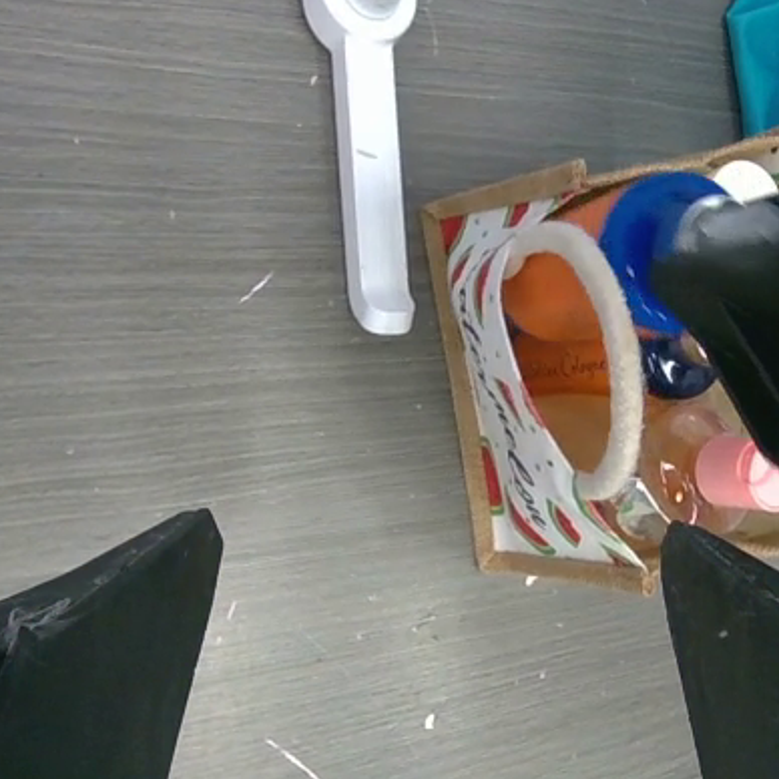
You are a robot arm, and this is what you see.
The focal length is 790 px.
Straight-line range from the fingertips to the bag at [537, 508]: 0.252 meters.
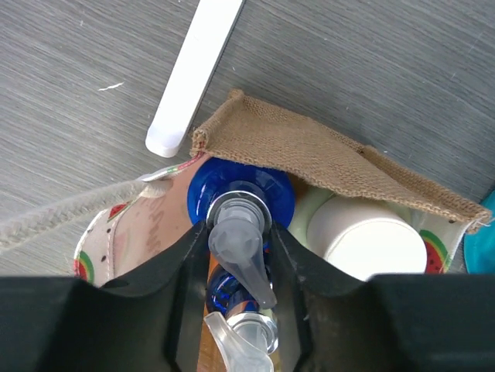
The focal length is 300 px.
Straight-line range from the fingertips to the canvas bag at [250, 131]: 0.053 meters.
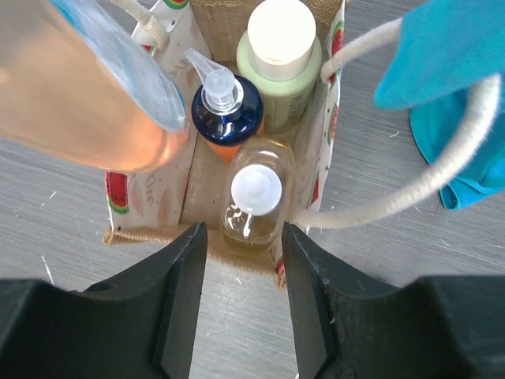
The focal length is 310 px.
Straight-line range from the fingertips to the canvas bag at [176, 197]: 0.205 meters.
